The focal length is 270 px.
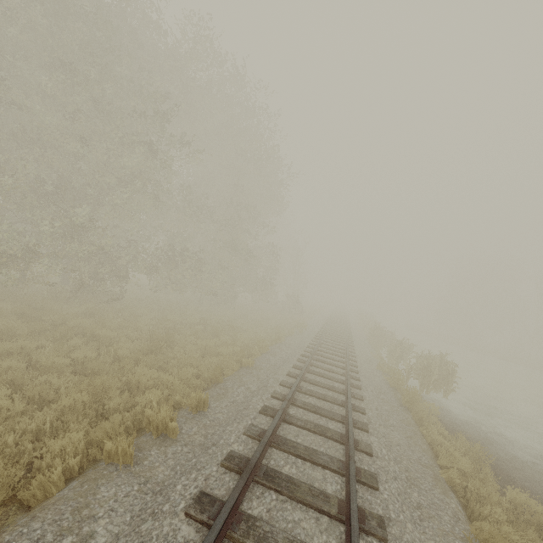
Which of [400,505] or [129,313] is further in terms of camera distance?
[129,313]

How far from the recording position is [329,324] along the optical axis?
24.8m

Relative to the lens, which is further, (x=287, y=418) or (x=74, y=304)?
(x=74, y=304)

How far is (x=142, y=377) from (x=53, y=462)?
2.65 metres

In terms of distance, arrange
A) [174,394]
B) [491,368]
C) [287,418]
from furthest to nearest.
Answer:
[491,368]
[174,394]
[287,418]

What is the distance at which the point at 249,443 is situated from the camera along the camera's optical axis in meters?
5.01

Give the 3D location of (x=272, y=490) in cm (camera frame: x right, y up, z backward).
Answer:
(2, -324, -402)

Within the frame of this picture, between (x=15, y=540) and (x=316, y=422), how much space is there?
17.1ft

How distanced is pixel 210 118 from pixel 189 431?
18.9m

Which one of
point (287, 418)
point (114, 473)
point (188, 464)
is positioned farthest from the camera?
point (287, 418)

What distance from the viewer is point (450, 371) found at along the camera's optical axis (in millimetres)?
13469

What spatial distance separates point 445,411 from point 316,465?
9622 millimetres

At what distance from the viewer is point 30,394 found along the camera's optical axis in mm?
5250

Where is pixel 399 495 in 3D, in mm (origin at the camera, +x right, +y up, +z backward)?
(2197, -3847, -4672)

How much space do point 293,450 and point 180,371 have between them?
4.55 meters

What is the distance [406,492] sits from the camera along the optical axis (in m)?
4.92

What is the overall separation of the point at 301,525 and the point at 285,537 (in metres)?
0.38

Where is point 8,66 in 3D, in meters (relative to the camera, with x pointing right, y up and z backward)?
(-9.92, 7.71, -10.22)

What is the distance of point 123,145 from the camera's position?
1237 centimetres

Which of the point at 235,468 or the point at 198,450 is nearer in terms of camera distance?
the point at 235,468

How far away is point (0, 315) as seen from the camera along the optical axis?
30.1ft
